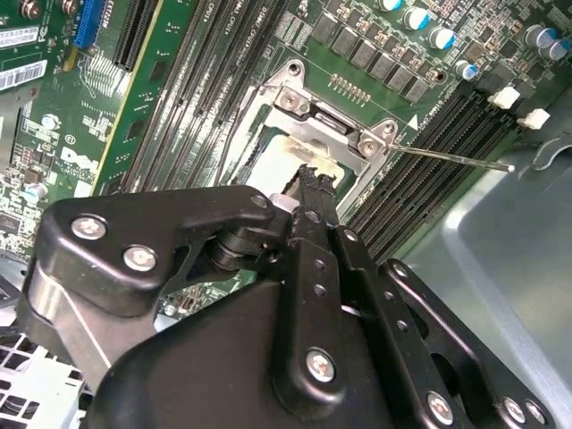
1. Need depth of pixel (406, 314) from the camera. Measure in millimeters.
Depth: 91 millimeters.
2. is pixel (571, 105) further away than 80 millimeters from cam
yes
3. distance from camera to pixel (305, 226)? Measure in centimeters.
The camera is 11.6 centimeters from pixel (305, 226).
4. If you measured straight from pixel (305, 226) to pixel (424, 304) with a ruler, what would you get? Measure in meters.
About 0.043 meters apart.
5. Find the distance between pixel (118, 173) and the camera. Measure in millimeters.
About 173 millimeters from the camera.
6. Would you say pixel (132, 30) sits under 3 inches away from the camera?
no
